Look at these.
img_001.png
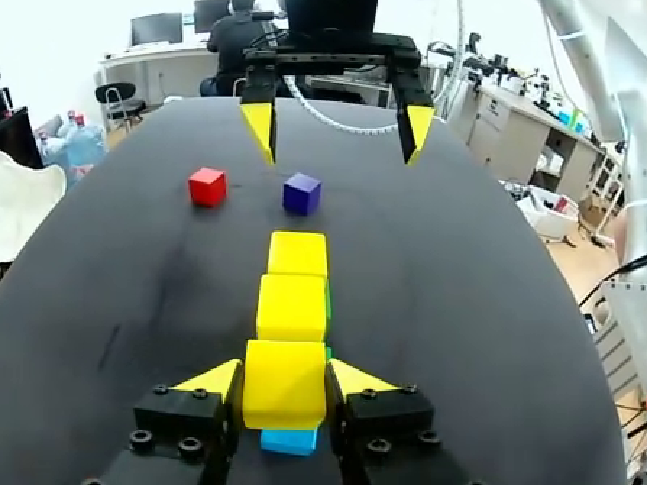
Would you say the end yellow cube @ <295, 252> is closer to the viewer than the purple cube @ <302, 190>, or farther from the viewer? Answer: Closer
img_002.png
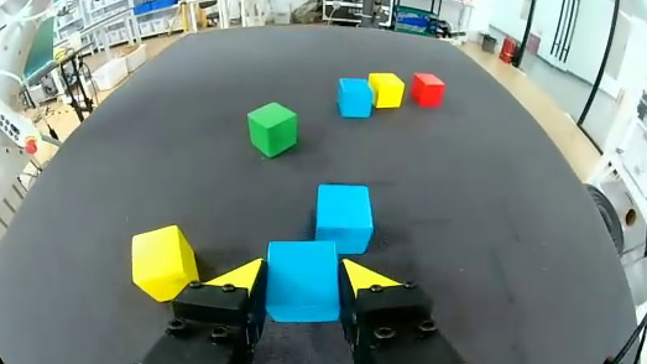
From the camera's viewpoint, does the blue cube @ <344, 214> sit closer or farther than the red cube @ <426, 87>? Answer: Closer
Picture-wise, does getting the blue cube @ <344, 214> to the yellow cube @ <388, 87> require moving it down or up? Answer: Up
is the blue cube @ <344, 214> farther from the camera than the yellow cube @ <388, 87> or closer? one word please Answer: Closer
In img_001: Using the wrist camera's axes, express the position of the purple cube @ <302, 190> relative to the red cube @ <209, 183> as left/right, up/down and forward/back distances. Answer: Right by 10.0cm, then down by 1.0cm, then back by 0.5cm
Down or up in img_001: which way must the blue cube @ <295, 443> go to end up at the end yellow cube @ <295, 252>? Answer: Up
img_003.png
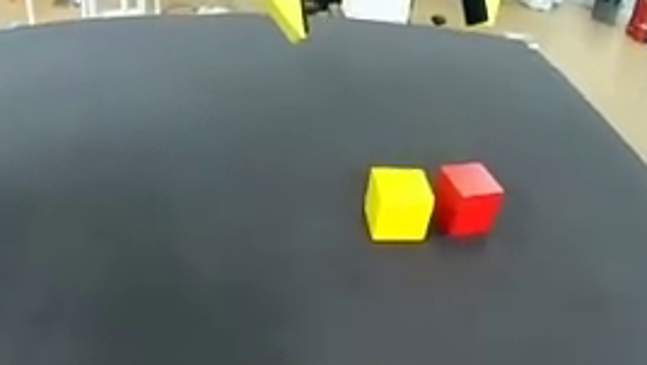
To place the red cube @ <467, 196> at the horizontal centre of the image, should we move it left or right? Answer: Left
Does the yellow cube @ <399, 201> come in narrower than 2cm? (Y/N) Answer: N
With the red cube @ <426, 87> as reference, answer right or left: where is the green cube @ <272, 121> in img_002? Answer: Left
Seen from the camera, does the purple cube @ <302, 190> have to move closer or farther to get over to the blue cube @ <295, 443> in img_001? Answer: Closer
